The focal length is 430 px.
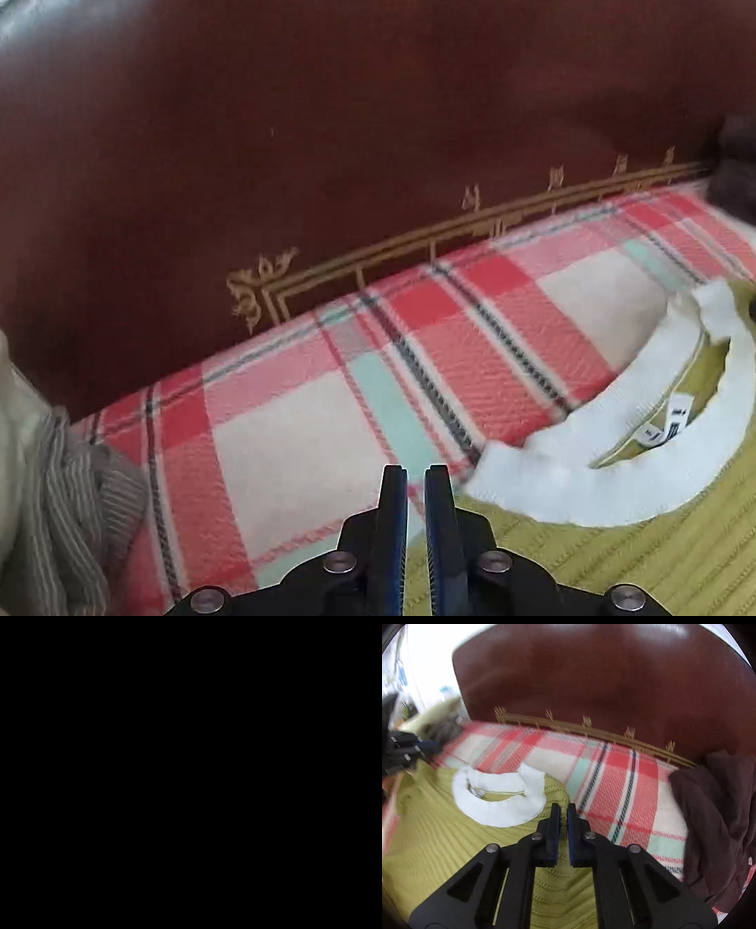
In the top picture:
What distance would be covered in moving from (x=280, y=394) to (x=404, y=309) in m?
0.083

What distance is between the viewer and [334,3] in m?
0.169

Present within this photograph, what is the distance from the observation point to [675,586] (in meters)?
0.102

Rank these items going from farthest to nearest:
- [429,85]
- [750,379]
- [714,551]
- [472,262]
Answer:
1. [472,262]
2. [429,85]
3. [750,379]
4. [714,551]

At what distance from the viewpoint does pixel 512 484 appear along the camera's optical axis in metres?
0.147

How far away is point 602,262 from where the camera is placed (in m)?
0.248

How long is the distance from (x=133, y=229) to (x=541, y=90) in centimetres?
25.1

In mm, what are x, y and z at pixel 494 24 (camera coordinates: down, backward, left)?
(-164, -200, -60)

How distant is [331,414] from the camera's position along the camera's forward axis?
0.659 ft

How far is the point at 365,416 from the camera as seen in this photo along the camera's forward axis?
196 millimetres

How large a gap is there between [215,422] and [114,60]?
0.189m

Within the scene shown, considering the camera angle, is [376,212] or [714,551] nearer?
[714,551]

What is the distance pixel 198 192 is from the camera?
20.3 centimetres

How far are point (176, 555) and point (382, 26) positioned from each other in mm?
270

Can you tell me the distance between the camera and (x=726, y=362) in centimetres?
16.1

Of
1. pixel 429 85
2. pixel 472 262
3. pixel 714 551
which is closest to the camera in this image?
pixel 714 551

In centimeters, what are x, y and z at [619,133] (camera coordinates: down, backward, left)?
(-14.3, -27.7, -18.2)

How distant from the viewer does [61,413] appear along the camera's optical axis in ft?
0.568

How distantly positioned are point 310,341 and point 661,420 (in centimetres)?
18.5

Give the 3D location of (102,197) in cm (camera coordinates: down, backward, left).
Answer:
(-6.0, -18.0, 14.0)

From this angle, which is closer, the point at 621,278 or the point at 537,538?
the point at 537,538

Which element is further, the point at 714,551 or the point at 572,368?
the point at 572,368

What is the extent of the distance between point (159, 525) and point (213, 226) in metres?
0.154
